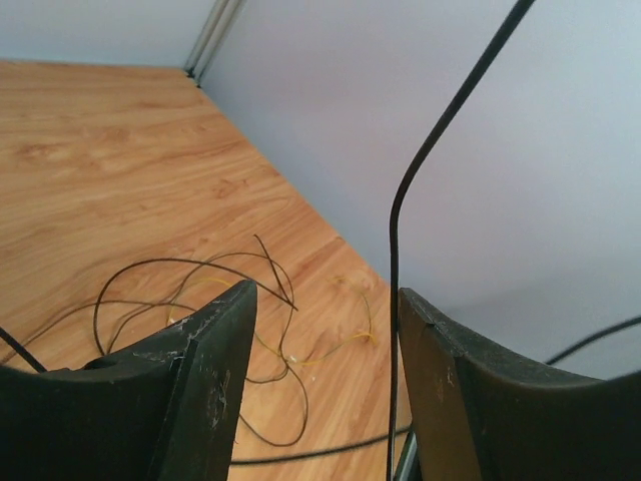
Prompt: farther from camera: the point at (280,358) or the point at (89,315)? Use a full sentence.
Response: Between the point at (280,358) and the point at (89,315), the object deeper in the scene is the point at (280,358).

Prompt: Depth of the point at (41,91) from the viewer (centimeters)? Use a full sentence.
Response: The depth of the point at (41,91) is 49.5cm.

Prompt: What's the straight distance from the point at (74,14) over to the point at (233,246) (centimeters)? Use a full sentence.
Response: The straight-line distance between the point at (74,14) and the point at (233,246) is 39.2cm.

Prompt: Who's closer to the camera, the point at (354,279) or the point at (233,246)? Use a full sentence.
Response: Of the point at (354,279) and the point at (233,246), the shallower in depth is the point at (233,246).

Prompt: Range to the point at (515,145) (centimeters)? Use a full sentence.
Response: The distance between the lens and the point at (515,145) is 62.1cm.

